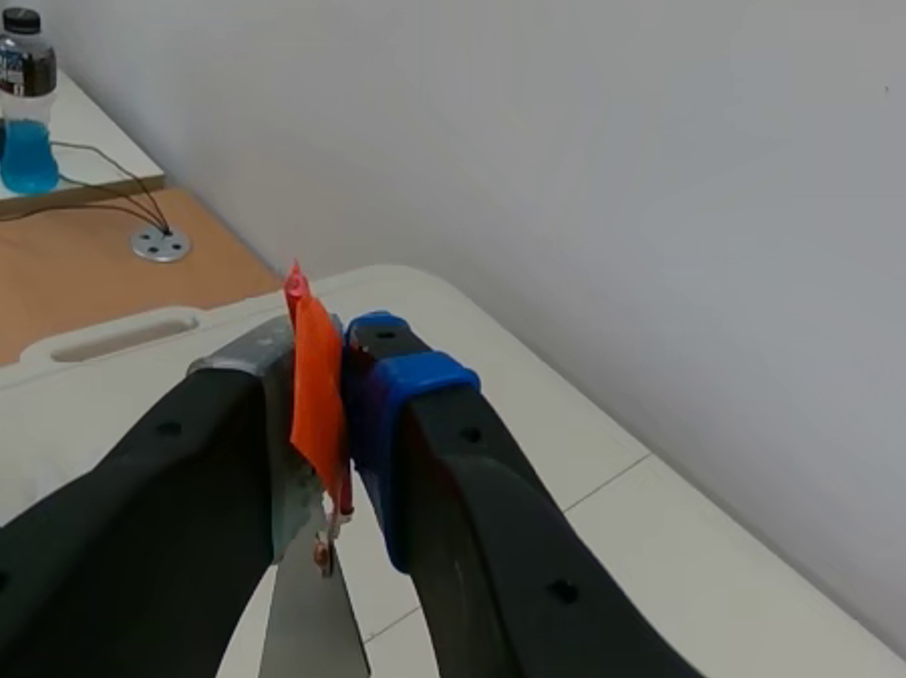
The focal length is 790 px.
### To pick up the blue solution, how wide is it across, in cm? Round it. Format: JSON
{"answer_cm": 6}

### How long would the blue solution be if I held it up to a ruler, in cm? Round it. Format: JSON
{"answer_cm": 9}

### If I drew a straight line from the blue solution located at 29,167 to the bottle located at 25,59, how long would it be, in cm? Round it. Format: JSON
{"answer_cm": 15}

### Need depth of the metal plate located at 149,244 from the camera. (in cm) Round it. Format: JSON
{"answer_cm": 98}

